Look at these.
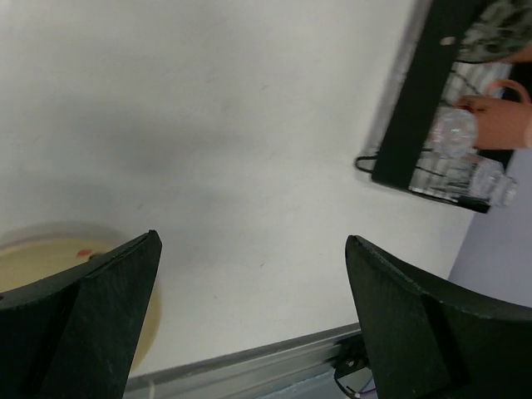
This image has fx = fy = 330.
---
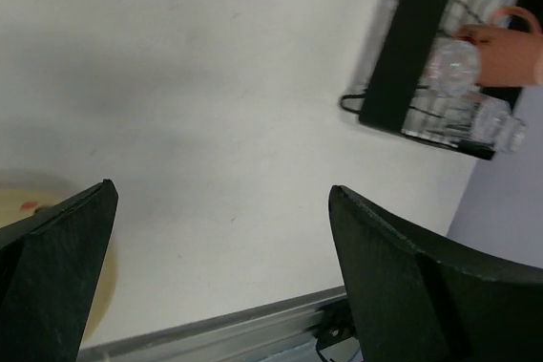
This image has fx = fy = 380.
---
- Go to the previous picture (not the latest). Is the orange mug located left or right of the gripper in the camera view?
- Right
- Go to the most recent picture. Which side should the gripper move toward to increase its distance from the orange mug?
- Left
